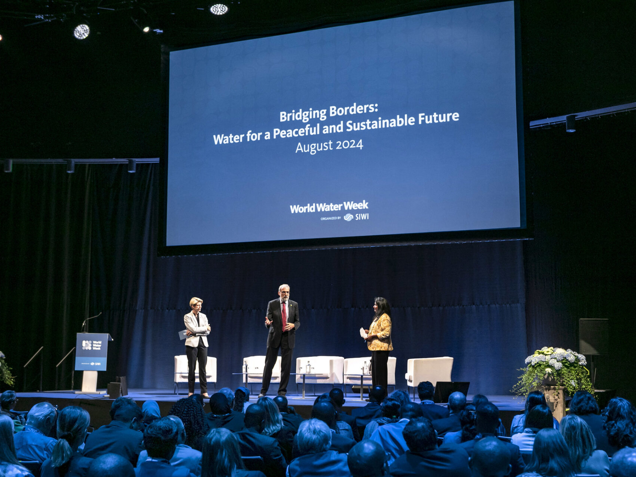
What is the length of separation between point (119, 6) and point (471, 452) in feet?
27.6

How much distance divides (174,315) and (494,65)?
701cm

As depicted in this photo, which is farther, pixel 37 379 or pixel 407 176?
pixel 37 379

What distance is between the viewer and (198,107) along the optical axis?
8407 mm

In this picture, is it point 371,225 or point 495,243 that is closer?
point 371,225

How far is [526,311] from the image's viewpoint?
1001 cm

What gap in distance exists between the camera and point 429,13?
750 cm

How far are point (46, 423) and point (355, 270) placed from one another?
7.39 meters

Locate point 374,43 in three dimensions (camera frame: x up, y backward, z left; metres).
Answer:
(2.20, -7.73, -0.64)

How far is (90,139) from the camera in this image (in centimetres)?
995

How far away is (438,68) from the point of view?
24.3 feet

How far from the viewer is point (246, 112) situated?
26.9ft

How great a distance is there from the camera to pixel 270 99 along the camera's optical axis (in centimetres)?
810

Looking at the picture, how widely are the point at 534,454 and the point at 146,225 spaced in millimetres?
9922

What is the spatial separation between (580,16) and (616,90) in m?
0.96

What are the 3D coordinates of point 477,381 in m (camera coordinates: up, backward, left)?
(-2.10, -10.05, -2.34)

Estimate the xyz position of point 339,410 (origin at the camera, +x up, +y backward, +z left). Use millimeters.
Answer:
(-1470, -5877, -189)

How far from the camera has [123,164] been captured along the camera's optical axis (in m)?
11.8

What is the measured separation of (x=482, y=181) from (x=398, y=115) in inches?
47.3

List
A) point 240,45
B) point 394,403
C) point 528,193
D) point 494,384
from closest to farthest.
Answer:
point 394,403
point 528,193
point 240,45
point 494,384

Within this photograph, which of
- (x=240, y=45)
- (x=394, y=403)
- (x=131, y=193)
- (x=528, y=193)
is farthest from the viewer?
(x=131, y=193)

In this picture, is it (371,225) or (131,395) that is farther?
(131,395)

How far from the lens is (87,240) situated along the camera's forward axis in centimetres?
1142
